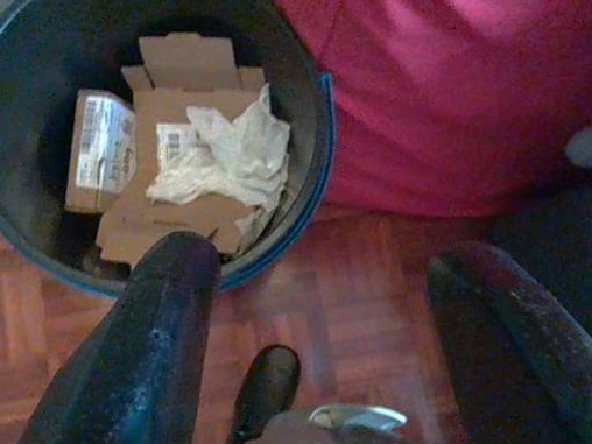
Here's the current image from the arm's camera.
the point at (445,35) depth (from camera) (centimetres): 34.3
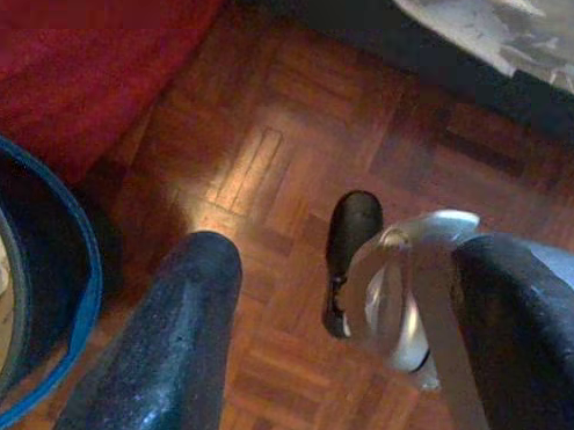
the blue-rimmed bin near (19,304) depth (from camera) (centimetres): 35.2
